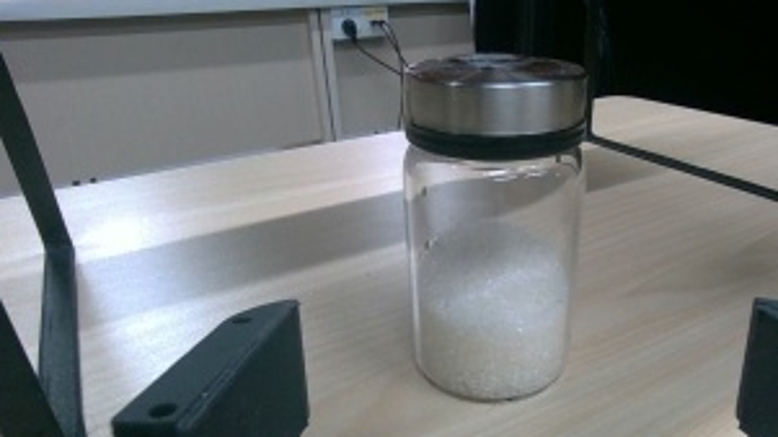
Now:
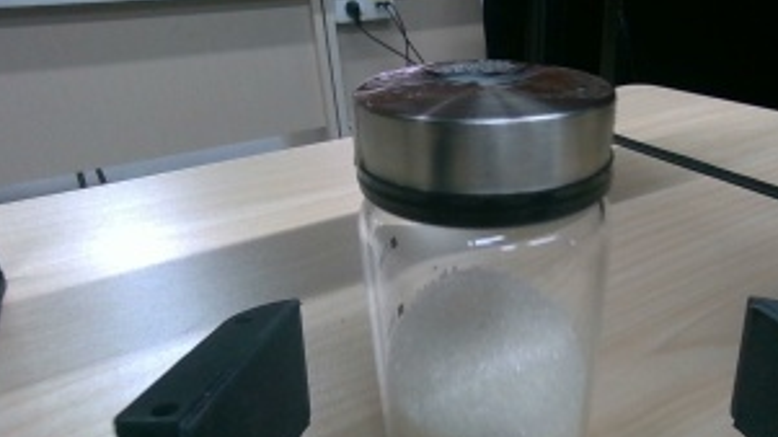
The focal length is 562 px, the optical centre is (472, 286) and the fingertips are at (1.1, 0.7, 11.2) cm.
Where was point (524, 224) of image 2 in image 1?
[523, 159]
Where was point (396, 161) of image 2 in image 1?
[437, 114]
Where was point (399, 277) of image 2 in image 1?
[426, 221]
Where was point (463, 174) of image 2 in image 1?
[482, 121]
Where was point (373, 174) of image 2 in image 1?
[419, 125]
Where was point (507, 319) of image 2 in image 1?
[508, 250]
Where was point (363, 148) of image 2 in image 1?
[412, 108]
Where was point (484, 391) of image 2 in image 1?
[492, 296]
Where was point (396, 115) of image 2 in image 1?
[438, 81]
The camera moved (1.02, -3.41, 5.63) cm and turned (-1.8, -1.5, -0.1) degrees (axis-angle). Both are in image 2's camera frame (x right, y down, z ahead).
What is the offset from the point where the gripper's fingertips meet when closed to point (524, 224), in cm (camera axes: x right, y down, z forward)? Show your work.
Same point in image 1: (523, 159)
Lens distortion: small
Corrected for the turn = (523, 159) rotated by (1.8, 1.5, 0.1) degrees = (539, 140)
Disparity in y = 140 - 224 = -84 px
Pixels from centre = 140 - 286 = -146 px
Depth = (focal length * move down - pixels from centre * move ahead) / disparity = (562 * (-3.41) - (-146) * 5.63) / (-84) = (-1916.42 - (-821.98)) / (-84) = -1094.44 / (-84) = 13.0 cm
Right of the camera = (x - centre x) * depth / focal length = (524 - 472) * 13.0 / 562 = 1.2 cm
Down from the camera = (y - centre y) * depth / focal length = (224 - 286) * 13.0 / 562 = -1.4 cm
Offset = (right, down, depth) - fingertips = (1.2, -1.4, 13.0) - (1.1, 0.7, 11.2) = (0.1, -2.1, 1.8) cm
Between the fingers? no
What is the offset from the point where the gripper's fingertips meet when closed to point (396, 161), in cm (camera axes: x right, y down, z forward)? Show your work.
Same point in image 1: (437, 114)
Lens distortion: small
Corrected for the turn = (437, 114) rotated by (1.8, 1.5, 0.1) degrees = (452, 95)
Disparity in y = 95 - 161 = -66 px
Pixels from centre = 95 - 286 = -191 px
Depth = (focal length * move down - pixels from centre * move ahead) / disparity = (562 * (-3.41) - (-191) * 5.63) / (-66) = (-1916.42 - (-1075.33)) / (-66) = -841.09 / (-66) = 12.7 cm
Right of the camera = (x - centre x) * depth / focal length = (396 - 472) * 12.7 / 562 = -1.7 cm
Down from the camera = (y - centre y) * depth / focal length = (161 - 286) * 12.7 / 562 = -2.8 cm
Offset = (right, down, depth) - fingertips = (-1.7, -2.8, 12.7) - (1.1, 0.7, 11.2) = (-2.8, -3.5, 1.5) cm
Between the fingers? no
